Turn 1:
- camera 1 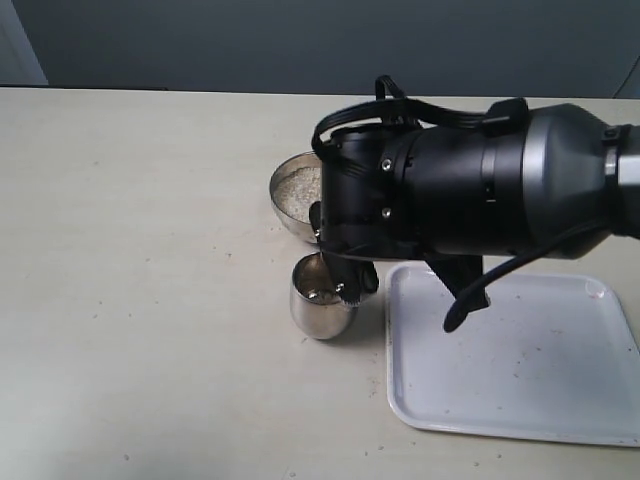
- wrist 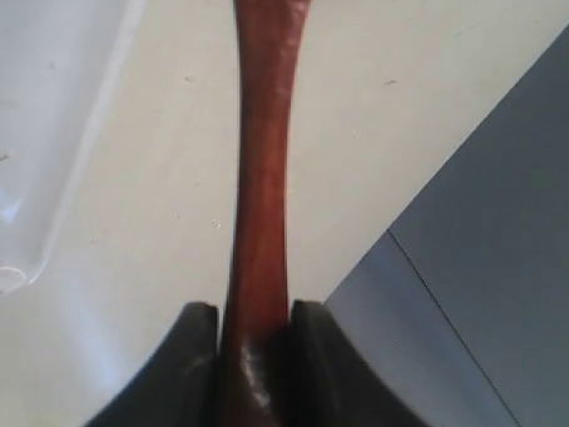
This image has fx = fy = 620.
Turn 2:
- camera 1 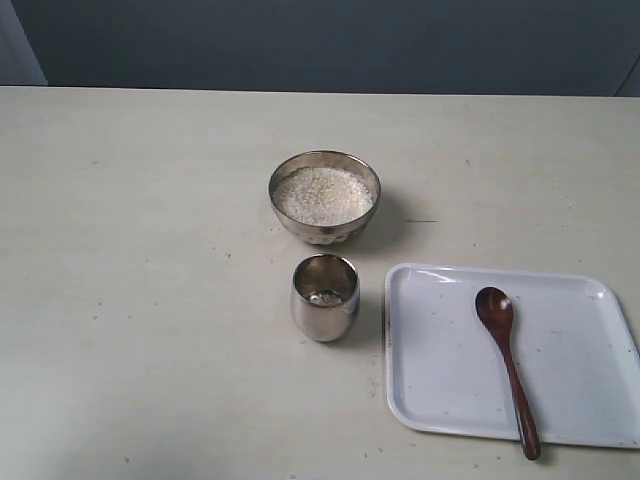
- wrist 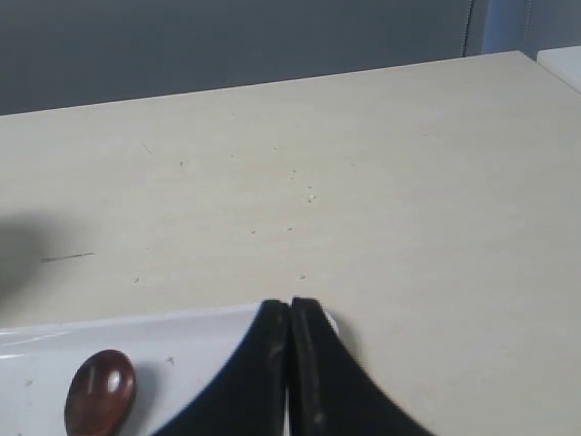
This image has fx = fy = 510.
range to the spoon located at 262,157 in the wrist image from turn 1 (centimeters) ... 10
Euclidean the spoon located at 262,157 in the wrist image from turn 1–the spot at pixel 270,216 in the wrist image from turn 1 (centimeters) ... 1
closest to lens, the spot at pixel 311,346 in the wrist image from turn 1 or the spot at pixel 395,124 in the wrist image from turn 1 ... spot at pixel 311,346 in the wrist image from turn 1
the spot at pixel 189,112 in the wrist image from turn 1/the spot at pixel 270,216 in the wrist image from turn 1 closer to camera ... spot at pixel 270,216 in the wrist image from turn 1
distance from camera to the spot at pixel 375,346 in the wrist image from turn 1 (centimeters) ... 112
